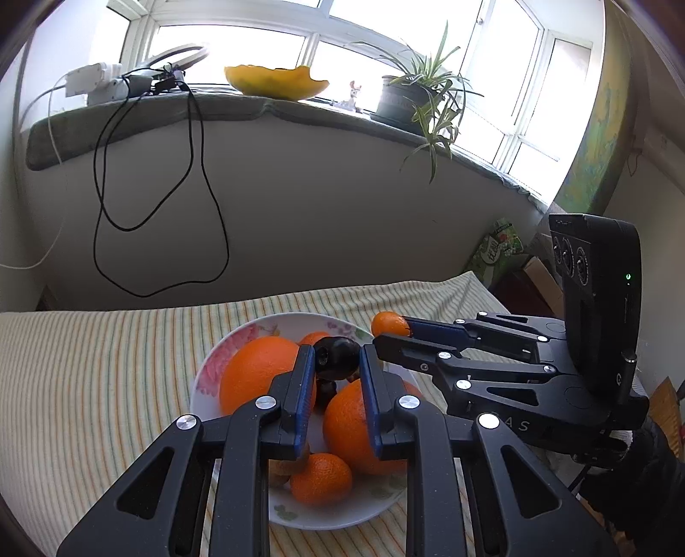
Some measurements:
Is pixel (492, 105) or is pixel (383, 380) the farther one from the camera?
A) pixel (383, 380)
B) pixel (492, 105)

B)

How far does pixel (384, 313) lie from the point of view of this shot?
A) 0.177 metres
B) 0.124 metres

A)

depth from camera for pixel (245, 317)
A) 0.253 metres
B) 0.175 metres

A)

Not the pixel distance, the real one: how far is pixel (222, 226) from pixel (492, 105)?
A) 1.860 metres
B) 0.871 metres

A)

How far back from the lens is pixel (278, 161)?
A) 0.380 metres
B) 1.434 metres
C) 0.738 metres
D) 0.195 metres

A)

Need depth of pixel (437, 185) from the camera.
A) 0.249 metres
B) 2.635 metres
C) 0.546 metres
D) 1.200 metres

C)

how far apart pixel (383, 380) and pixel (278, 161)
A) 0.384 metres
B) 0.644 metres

A)

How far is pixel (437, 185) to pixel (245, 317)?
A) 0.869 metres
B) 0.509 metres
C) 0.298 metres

B)

